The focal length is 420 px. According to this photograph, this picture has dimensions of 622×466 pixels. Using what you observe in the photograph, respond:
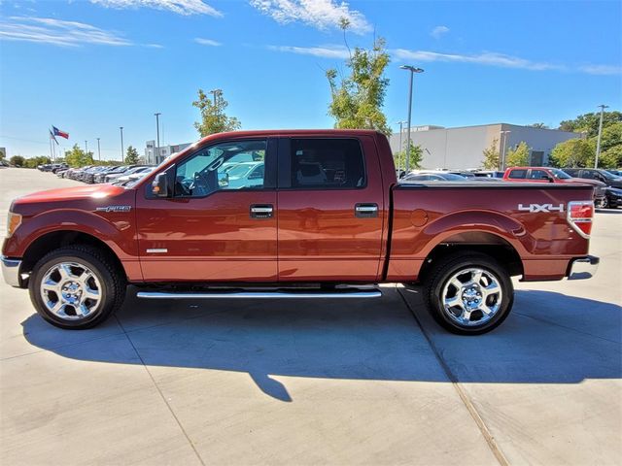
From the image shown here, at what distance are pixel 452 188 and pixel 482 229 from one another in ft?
1.61

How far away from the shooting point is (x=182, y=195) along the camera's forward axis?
13.3 ft

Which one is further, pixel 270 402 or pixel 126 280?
pixel 126 280

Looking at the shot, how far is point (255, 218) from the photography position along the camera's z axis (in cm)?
404

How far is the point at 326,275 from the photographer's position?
4219 mm

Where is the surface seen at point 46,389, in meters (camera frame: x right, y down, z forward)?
(-2.00, 1.18, 3.17)

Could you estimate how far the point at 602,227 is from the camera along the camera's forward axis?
1301 cm

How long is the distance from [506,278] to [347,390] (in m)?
2.10

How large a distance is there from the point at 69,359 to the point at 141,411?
119 centimetres

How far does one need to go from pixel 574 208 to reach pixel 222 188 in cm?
342

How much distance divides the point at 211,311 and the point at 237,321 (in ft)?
1.60

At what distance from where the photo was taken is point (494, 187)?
13.3 ft

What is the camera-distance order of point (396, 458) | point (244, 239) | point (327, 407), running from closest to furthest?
point (396, 458), point (327, 407), point (244, 239)

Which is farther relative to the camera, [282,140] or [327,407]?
[282,140]

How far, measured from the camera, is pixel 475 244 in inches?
168

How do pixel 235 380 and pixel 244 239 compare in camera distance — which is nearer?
pixel 235 380

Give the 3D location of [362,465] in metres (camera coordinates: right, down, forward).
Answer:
(0.29, 1.33, 2.41)

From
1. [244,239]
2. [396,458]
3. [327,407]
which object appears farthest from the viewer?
[244,239]

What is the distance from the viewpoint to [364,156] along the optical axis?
13.7ft

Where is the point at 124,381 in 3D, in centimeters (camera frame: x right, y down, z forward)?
(-147, 117, 331)

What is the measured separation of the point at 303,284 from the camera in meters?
4.34

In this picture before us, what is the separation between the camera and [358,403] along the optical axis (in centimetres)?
303

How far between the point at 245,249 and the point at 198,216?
55cm
